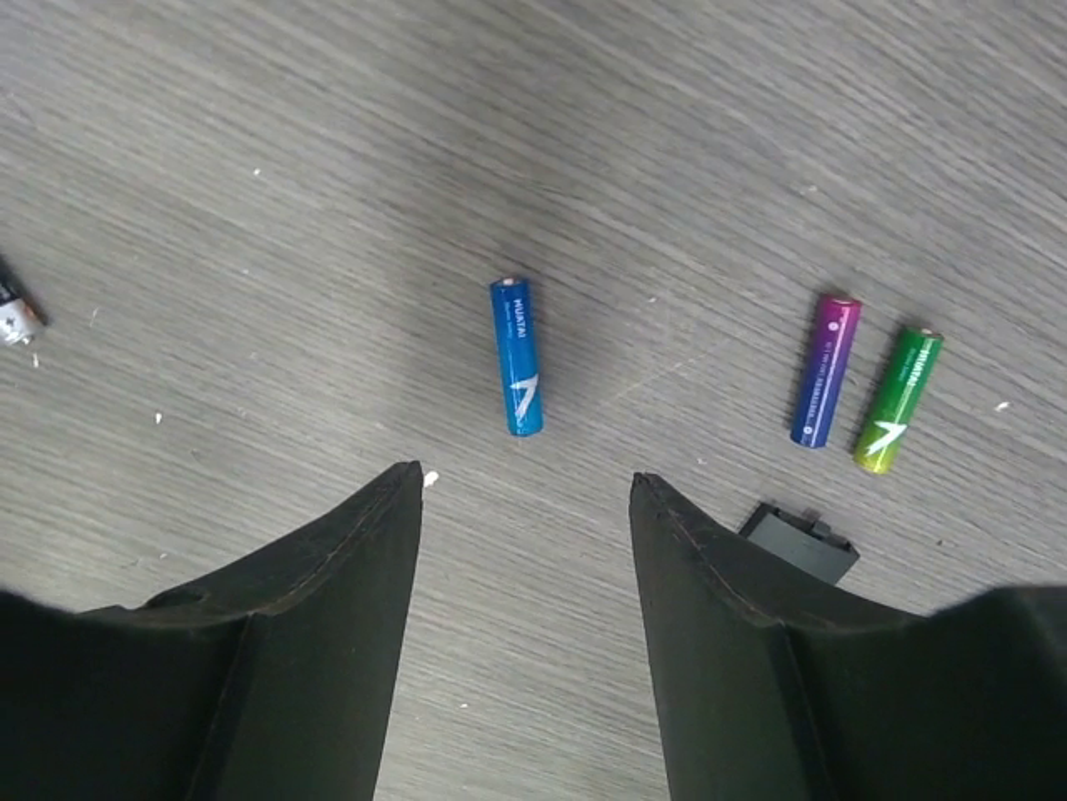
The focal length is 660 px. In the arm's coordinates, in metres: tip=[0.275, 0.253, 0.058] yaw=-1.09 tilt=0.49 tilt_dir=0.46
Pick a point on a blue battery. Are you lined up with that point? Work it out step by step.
Blue battery: pixel (509, 292)
Spot straight below the gripper: (524, 420)
Offset right in the image ≈ -0.004 m
Offset up in the image ≈ 0.036 m
Image right, in the arm's axes = (cos(yaw), sin(yaw)) = (cos(-1.09), sin(-1.09)) = (0.462, -0.887)
Image up, in the arm's axes = (-sin(yaw), cos(yaw)) = (0.887, 0.462)
Move = offset right * image right + offset up * image up = -0.004 * (0.462, -0.887) + 0.036 * (0.887, 0.462) = (0.030, 0.020) m
Target = tip + move = (0.275, 0.253) + (0.030, 0.020) = (0.305, 0.273) m
Length of the move = sqrt(0.030^2 + 0.020^2) = 0.036 m
Lined up (within 0.02 m)? 0.036 >= 0.02, so no
